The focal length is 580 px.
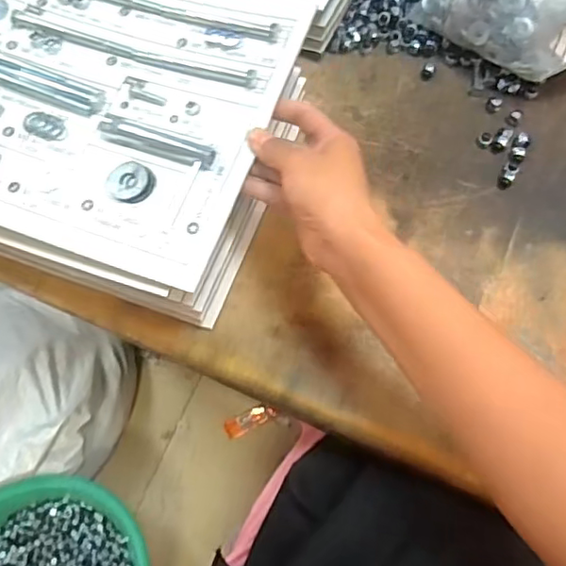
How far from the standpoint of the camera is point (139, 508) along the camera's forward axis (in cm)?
114.4

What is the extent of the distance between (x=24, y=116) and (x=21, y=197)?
66 millimetres

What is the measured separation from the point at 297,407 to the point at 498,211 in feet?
0.81

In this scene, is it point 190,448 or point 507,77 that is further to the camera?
point 190,448

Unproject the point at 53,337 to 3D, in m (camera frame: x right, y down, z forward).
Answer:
(-0.403, 0.091, 1.061)

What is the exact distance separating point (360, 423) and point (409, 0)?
41.6cm

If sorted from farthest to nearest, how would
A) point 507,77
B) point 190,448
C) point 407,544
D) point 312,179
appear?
point 190,448 → point 507,77 → point 407,544 → point 312,179

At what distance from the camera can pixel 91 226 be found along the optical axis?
1.347 ft

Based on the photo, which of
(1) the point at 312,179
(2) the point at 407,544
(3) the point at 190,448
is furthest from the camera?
(3) the point at 190,448

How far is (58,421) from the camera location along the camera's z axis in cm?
100.3

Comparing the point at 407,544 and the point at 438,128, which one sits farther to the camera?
the point at 438,128

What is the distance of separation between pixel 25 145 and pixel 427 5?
391 mm

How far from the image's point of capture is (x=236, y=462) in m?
1.15

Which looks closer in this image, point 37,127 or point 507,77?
point 37,127

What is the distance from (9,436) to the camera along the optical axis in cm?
101.0

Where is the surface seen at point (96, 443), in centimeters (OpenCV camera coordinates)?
(-33.4, 28.4, 110.6)

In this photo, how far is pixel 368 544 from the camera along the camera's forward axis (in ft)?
1.54

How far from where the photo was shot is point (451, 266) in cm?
49.4

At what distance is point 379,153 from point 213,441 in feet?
2.60

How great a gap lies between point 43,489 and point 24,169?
79.1 cm

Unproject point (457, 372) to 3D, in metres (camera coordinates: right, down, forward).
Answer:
(0.092, 0.046, 0.309)

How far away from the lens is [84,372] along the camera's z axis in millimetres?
1085

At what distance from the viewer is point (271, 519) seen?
0.54 m
